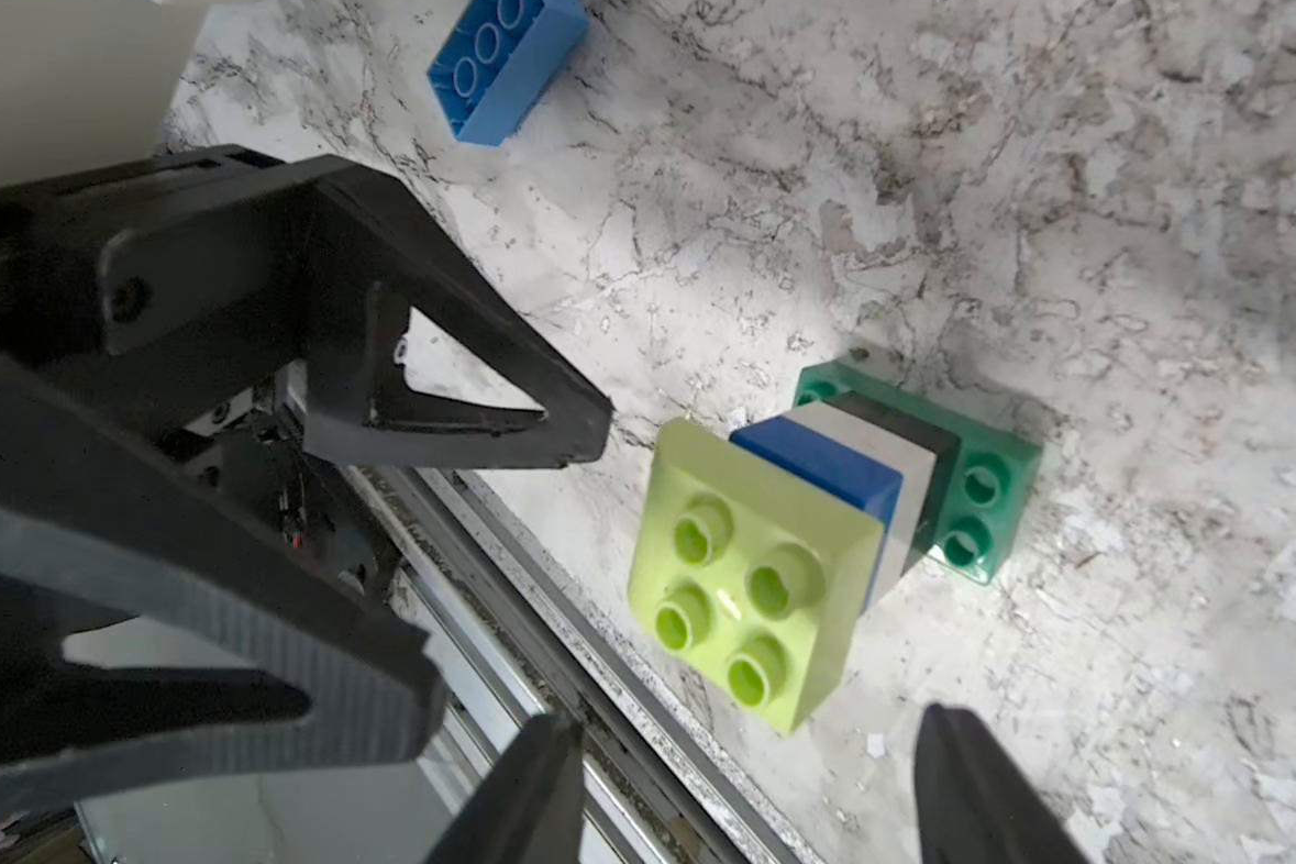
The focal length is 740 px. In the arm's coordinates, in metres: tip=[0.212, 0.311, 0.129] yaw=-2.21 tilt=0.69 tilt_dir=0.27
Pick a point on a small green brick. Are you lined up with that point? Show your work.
Small green brick: at (757, 553)
Spot straight below the gripper: (841, 660)
Error right in the image ≈ -0.012 m
Error up in the image ≈ 0.016 m
Image right, in the arm's axes = (cos(yaw), sin(yaw)) = (cos(-2.21), sin(-2.21)) = (-0.597, -0.803)
Image up, in the arm's axes = (-sin(yaw), cos(yaw)) = (0.803, -0.597)
Move = error right × image right + error up × image up = -0.012 × (-0.597, -0.803) + 0.016 × (0.803, -0.597) = (0.020, 0.000) m
Goal = tip + move = (0.212, 0.311) + (0.020, 0.000) = (0.232, 0.311) m
Distance to move = √(0.020² + 0.000²) = 0.02000 m
Lined up (within 0.02 m)? 0.02000 ≥ 0.02, so no
